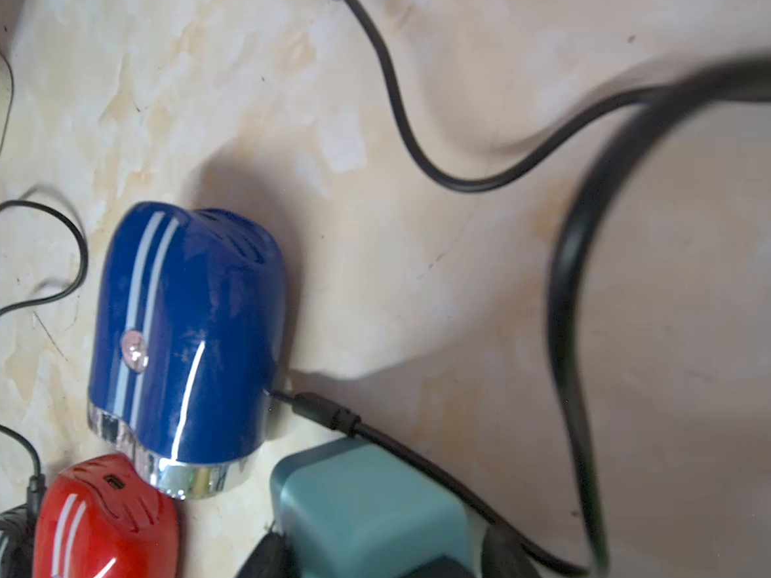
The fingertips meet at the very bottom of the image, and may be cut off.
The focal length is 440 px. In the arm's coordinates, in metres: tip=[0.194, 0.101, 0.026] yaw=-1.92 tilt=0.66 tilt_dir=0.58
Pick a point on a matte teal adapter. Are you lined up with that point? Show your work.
Matte teal adapter: pixel (365, 525)
Going straight down, the gripper lands at: (386, 557)
Gap right in the picture ≈ 0.004 m
Gap up in the picture ≈ 0.015 m
Picture right, in the arm's axes = (cos(yaw), sin(yaw)) = (cos(-1.92), sin(-1.92)) = (-0.342, -0.940)
Picture up, in the arm's axes = (-sin(yaw), cos(yaw)) = (0.940, -0.342)
Move = gap right * picture right + gap up * picture up = 0.004 * (-0.342, -0.940) + 0.015 * (0.940, -0.342) = (0.013, -0.009) m
Target = tip + move = (0.194, 0.101) + (0.013, -0.009) = (0.207, 0.092) m
Length of the move = sqrt(0.013^2 + (-0.009)^2) = 0.016 m
Lined up (within 0.02 m)? 0.016 < 0.02, so yes
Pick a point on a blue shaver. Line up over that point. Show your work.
Blue shaver: pixel (187, 336)
Going straight down, the gripper lands at: (386, 557)
Gap right in the picture ≈ -0.049 m
Gap up in the picture ≈ 0.043 m
Picture right, in the arm's axes = (cos(yaw), sin(yaw)) = (cos(-1.92), sin(-1.92)) = (-0.342, -0.940)
Picture up, in the arm's axes = (-sin(yaw), cos(yaw)) = (0.940, -0.342)
Move = gap right * picture right + gap up * picture up = -0.049 * (-0.342, -0.940) + 0.043 * (0.940, -0.342) = (0.057, 0.031) m
Target = tip + move = (0.194, 0.101) + (0.057, 0.031) = (0.251, 0.132) m
Length of the move = sqrt(0.057^2 + 0.031^2) = 0.065 m
Lined up already (within 0.02 m)? 0.065 >= 0.02, so no
